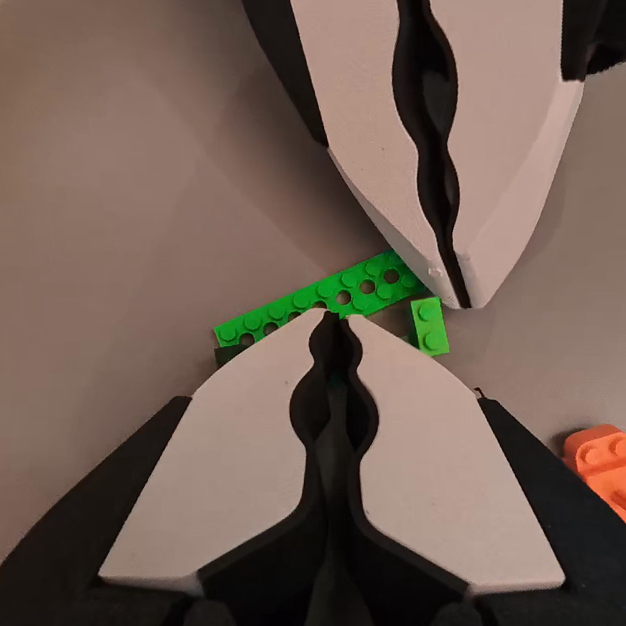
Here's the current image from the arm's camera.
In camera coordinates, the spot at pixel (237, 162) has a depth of 17 centimetres.
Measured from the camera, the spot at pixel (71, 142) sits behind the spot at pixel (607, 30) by 7 centimetres.
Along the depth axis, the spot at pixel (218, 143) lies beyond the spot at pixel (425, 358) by 7 centimetres.
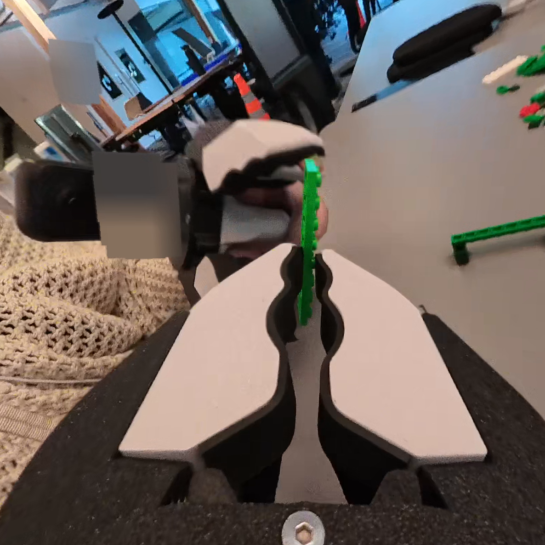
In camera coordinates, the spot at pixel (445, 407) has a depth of 7 centimetres.
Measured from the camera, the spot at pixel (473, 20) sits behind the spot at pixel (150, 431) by 53 centimetres.
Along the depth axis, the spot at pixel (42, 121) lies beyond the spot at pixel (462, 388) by 188 centimetres.
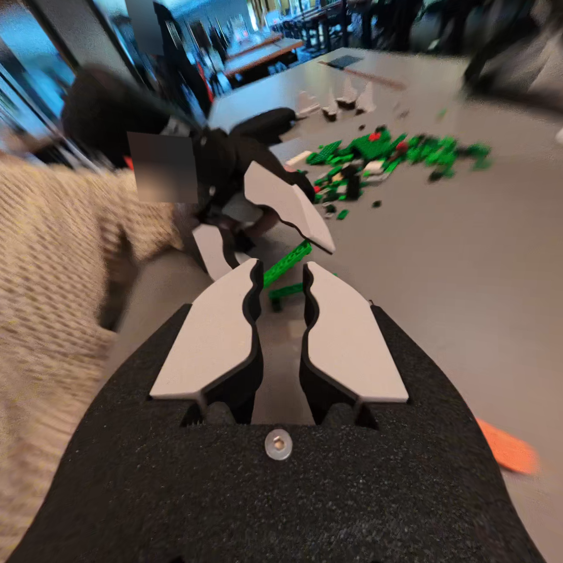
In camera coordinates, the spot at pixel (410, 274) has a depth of 21 centimetres.
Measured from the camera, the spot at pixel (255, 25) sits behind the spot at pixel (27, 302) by 428 centimetres.
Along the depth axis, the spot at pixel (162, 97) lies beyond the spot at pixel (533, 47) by 206 centimetres.
